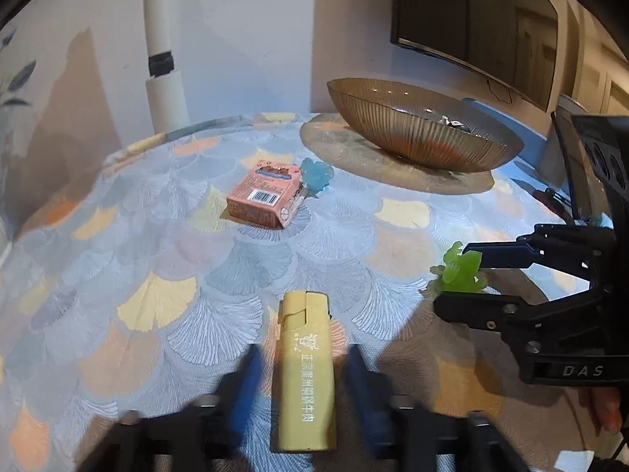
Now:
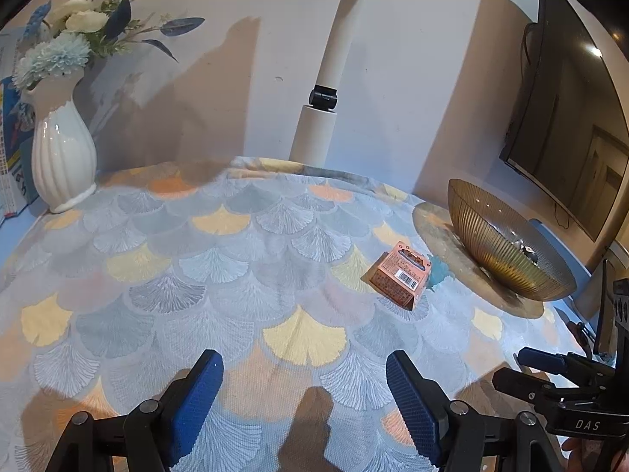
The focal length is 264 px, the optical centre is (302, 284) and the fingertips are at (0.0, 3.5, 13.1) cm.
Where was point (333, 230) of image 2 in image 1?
[188, 181]
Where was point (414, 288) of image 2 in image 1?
[274, 202]
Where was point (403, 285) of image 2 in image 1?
[259, 204]
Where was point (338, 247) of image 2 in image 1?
[194, 195]
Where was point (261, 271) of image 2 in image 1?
[122, 253]
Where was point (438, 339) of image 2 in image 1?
[323, 249]
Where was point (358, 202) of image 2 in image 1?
[226, 141]
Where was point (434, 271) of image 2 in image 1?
[311, 176]
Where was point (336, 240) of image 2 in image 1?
[191, 189]
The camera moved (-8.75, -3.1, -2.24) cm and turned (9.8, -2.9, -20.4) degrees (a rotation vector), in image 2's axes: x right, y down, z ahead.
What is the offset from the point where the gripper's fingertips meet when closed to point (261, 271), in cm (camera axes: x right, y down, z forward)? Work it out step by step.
Match in image 1: (122, 253)
Lens distortion: too large to triangulate
Estimated depth ≈ 20.4 cm
Right of the camera = (x - centre x) · depth / focal length = (261 - 302) · 20.4 / 264 = -3.2 cm
Down from the camera = (y - centre y) · depth / focal length = (271 - 284) · 20.4 / 264 = -1.0 cm
Offset = (right, down, depth) - fingertips = (-3.2, -1.0, 20.4) - (0.0, 3.5, 13.1) = (-3.2, -4.5, 7.3) cm
Would the fingertips close on that exact spot? no
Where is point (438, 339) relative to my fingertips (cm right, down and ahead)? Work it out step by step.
Match in image 1: (323, 249)
Lens distortion: too large to triangulate
Estimated depth ≈ 19.2 cm
Right of the camera ≈ 11.1 cm
Down from the camera ≈ 4.5 cm
Offset = (right, down, depth) - fingertips = (11.1, 4.5, 19.2) - (0.0, 3.5, 13.1) = (11.1, 1.0, 6.1) cm
Would the fingertips close on that exact spot? no
